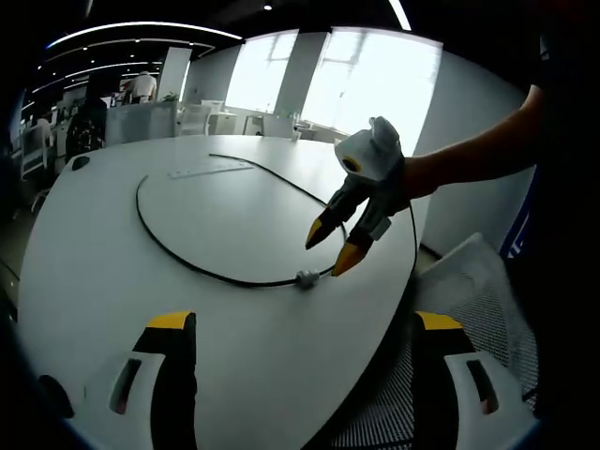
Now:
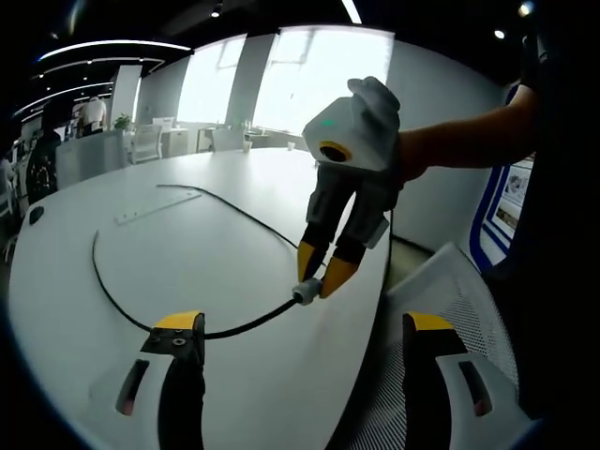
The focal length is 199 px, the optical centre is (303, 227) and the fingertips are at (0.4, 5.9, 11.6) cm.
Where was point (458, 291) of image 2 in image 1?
[484, 278]
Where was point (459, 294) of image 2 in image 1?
[485, 281]
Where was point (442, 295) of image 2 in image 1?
[467, 279]
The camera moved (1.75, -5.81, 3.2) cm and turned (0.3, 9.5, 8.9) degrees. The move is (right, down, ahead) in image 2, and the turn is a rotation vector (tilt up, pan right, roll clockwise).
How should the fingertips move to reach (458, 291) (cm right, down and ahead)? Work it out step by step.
Match in image 1: (484, 278)
Lens distortion: too large to triangulate
Estimated depth ≈ 21.0 cm
Right of the camera ≈ 22.3 cm
Down from the camera ≈ 9.2 cm
Offset = (right, down, depth) − fingertips = (22.3, 9.2, 21.0) − (0.4, 5.9, 11.6) = (21.9, 3.3, 9.4) cm
Is that point where the fingertips would close? no
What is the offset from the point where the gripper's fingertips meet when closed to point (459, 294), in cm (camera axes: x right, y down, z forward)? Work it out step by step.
Match in image 1: (485, 281)
Lens distortion: too large to triangulate
Estimated depth ≈ 20.4 cm
Right of the camera ≈ 22.1 cm
Down from the camera ≈ 9.6 cm
Offset = (right, down, depth) − fingertips = (22.1, 9.6, 20.4) − (0.4, 5.9, 11.6) = (21.7, 3.7, 8.8) cm
Is that point where the fingertips would close? no
